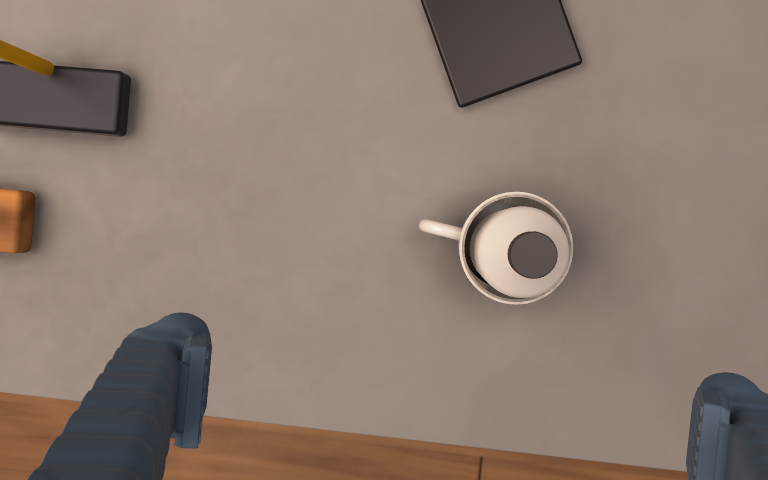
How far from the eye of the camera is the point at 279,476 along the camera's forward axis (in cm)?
146.3

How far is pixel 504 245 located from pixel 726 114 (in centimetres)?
28.5

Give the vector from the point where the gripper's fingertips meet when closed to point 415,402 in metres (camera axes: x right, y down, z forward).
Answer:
(0.005, 0.088, 0.383)

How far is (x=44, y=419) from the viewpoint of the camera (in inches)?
58.94

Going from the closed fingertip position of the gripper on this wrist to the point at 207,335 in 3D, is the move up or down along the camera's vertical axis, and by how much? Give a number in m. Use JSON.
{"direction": "up", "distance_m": 0.028}

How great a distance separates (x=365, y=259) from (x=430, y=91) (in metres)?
0.169

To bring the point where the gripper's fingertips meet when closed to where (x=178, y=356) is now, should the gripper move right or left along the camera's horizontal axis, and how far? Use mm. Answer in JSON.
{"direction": "left", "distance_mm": 101}

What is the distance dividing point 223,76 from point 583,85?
1.107ft

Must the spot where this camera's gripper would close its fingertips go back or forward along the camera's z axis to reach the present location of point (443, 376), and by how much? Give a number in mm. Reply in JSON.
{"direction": "forward", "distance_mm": 381}

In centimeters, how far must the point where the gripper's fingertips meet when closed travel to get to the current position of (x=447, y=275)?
38.2

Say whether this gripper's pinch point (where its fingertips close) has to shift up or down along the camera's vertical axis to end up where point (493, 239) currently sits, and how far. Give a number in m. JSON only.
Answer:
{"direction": "up", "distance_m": 0.065}

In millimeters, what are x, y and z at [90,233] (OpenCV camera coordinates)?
(-285, -6, 699)

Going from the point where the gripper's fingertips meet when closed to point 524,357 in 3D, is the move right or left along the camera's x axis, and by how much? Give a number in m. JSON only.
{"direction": "right", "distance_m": 0.106}

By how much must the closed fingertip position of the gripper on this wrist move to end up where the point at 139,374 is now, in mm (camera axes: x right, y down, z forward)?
(-99, -24, -74)

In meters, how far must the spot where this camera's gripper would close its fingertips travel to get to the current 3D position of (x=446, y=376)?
0.387

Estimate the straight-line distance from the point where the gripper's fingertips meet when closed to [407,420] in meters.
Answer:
0.398

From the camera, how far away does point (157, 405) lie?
0.630ft

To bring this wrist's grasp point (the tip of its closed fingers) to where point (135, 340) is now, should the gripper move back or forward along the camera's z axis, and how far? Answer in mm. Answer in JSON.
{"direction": "back", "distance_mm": 27}

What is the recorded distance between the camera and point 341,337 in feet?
2.239

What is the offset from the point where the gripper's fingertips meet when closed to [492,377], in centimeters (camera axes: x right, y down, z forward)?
(7.7, 6.3, 37.8)
